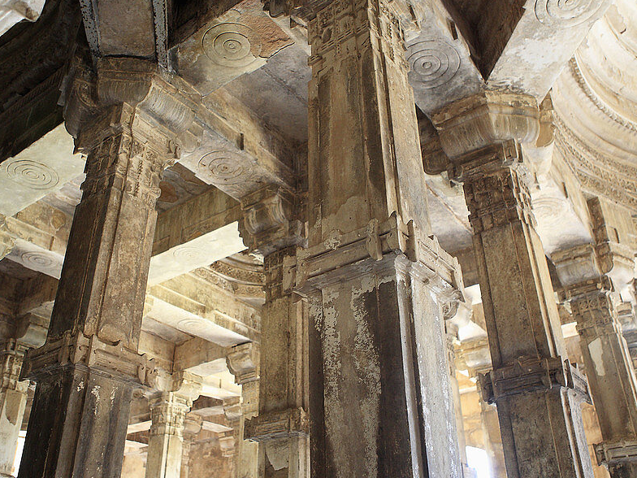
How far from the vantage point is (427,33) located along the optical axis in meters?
5.29

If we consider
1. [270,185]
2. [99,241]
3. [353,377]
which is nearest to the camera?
[353,377]

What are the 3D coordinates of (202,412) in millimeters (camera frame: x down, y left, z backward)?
(4544, 3047, -15377)

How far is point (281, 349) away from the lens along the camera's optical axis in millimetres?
6201

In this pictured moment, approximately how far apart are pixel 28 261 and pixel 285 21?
247 inches

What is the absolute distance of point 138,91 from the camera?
17.1ft

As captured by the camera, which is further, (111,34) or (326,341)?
(111,34)

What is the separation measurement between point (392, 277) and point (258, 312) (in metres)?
8.73

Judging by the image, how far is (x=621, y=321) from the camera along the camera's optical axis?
9.69 meters

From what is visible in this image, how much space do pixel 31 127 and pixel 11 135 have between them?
0.50m

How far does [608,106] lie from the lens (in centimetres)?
939

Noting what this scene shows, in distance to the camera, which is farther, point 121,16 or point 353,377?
point 121,16

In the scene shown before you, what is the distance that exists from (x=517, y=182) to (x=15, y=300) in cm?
899

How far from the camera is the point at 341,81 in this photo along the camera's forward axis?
3.62 metres

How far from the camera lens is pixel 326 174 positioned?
3.40 m

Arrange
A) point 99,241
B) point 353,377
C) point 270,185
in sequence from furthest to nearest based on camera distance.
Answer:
1. point 270,185
2. point 99,241
3. point 353,377

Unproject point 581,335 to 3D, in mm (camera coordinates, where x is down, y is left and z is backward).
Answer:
(1347, -3688, -8352)

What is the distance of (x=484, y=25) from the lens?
6012 mm

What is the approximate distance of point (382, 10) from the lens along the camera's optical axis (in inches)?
151

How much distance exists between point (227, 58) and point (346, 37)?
6.47ft

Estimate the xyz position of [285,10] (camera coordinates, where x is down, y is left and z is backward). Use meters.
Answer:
(-1.75, 0.25, -4.39)

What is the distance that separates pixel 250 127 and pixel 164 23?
6.50 feet

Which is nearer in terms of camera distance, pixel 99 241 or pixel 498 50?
pixel 99 241
